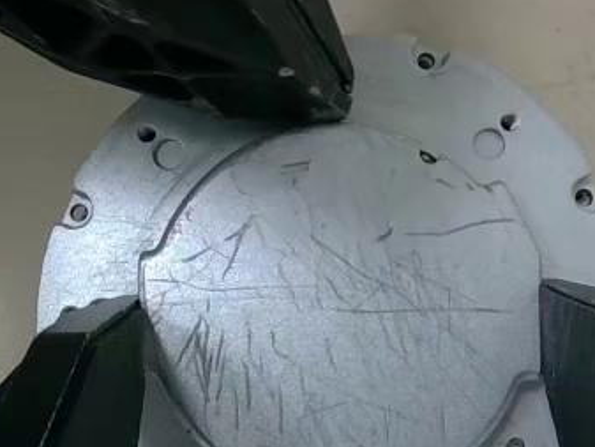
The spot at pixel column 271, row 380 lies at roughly 9.6 cm from the camera.
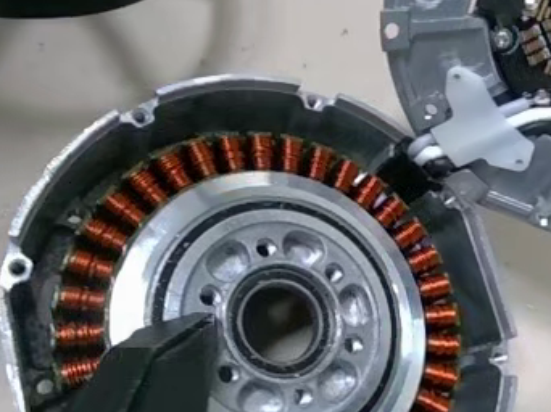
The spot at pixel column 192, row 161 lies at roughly 11.8 cm from the camera.
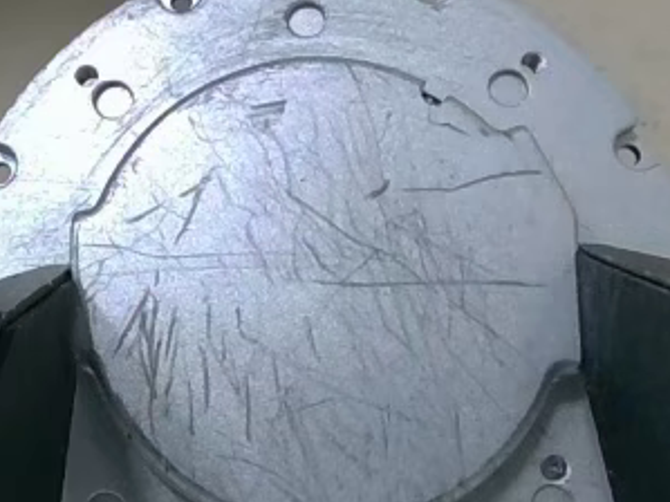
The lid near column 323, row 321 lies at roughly 9.6 cm from the camera.
